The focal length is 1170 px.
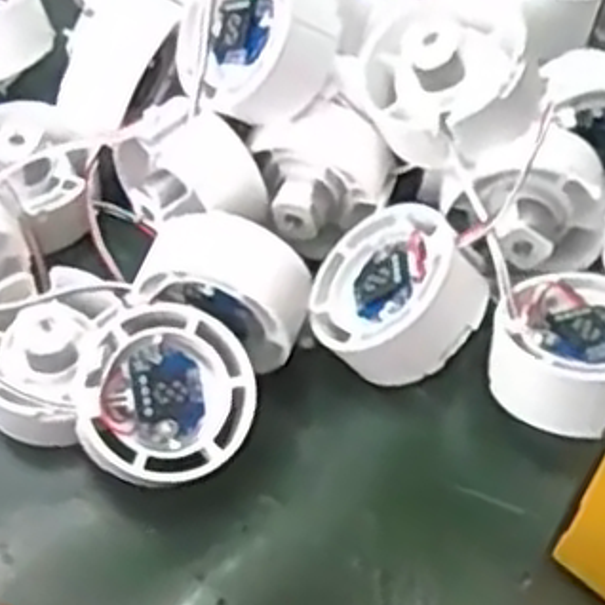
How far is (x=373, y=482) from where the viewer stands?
37.1 cm

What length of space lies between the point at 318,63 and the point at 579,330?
11.8cm

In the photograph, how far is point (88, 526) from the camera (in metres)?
0.361

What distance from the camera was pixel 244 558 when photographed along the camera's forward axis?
34.8 centimetres

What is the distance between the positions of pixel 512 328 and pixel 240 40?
0.128 meters

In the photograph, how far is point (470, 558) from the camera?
1.175 ft

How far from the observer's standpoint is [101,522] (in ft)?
1.185

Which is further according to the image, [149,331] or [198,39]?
[198,39]

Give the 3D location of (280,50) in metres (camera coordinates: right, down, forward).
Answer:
(-0.007, -0.078, 0.371)

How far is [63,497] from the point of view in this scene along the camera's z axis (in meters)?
0.370

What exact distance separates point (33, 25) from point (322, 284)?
0.155 metres

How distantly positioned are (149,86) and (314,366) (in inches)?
4.32

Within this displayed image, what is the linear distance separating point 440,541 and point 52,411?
0.127 metres

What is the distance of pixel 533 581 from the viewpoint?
1.167 ft

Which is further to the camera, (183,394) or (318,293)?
(318,293)

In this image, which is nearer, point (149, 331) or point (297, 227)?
point (149, 331)

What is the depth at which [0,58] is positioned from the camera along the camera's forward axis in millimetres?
447

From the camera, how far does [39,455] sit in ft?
1.247

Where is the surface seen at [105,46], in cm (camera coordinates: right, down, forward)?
(-6.8, -8.7, 40.5)

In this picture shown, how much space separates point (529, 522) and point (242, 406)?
0.097 metres

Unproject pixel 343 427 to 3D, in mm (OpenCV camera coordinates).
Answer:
(13, 41, 383)
